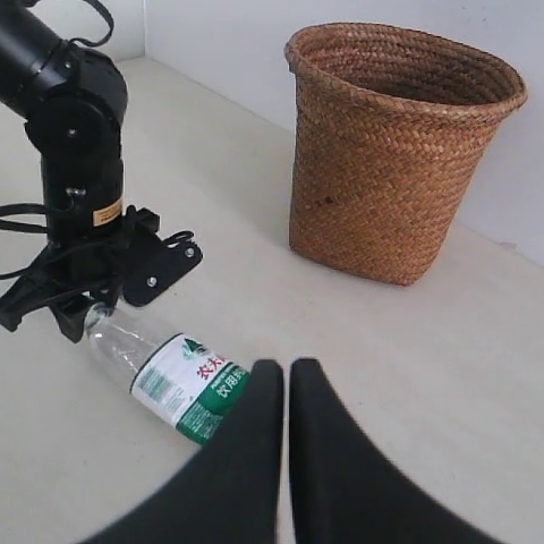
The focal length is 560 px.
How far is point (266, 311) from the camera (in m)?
0.611
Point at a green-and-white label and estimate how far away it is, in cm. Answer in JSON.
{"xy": [190, 385], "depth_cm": 44.8}
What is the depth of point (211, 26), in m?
0.973
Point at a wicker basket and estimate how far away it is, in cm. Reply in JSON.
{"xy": [402, 107], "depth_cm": 50.4}
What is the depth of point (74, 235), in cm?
41.5
